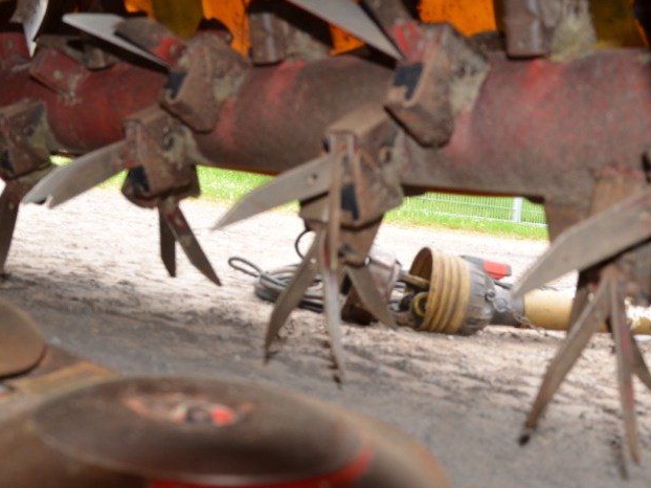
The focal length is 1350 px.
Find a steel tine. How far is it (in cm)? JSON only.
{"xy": [623, 363], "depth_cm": 125.9}
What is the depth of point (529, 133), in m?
1.427
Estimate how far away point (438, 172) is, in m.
1.504
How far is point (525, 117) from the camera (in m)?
1.431
